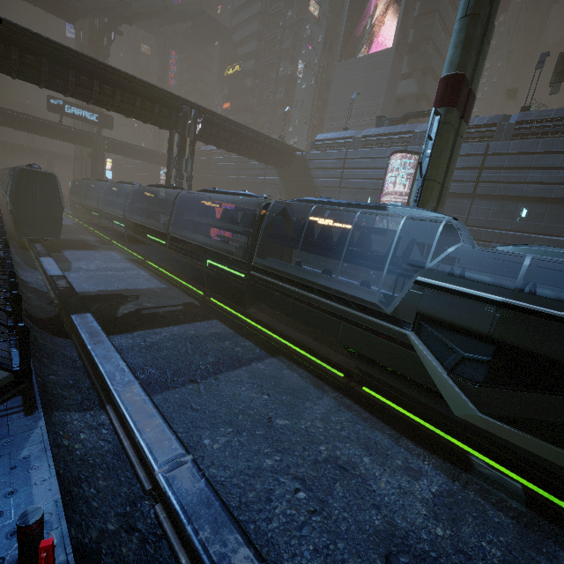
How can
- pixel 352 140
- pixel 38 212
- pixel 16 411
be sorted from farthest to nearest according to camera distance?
pixel 352 140 → pixel 38 212 → pixel 16 411

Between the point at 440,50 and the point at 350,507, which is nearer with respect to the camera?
the point at 350,507

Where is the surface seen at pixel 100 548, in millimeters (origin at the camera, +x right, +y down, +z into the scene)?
(-2522, 3713, 3928)

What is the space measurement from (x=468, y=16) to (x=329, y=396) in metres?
13.8

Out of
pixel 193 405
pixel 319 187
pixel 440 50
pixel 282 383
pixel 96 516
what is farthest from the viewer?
pixel 440 50

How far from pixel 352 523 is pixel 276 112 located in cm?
6178

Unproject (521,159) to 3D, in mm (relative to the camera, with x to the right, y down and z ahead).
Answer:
(16081, -8203, 18953)

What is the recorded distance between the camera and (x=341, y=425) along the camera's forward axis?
7965 millimetres

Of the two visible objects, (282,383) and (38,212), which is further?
(38,212)

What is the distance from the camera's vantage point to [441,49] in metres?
37.6

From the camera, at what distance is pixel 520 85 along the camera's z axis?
75.1 metres

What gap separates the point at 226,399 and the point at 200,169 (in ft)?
157

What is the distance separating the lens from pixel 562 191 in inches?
695

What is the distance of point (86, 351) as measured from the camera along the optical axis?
8406 mm

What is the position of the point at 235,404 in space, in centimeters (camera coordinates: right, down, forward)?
(-133, 351, 810)

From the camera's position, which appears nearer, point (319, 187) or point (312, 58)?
point (319, 187)

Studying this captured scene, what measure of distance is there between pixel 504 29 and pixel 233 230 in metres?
87.0

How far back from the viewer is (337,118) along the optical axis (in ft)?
136

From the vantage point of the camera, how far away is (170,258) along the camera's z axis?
58.1 ft

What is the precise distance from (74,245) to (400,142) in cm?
3061

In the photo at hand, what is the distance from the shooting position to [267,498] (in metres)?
5.55

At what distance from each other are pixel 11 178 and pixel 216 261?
23.9 m

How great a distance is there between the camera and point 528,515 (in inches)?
241
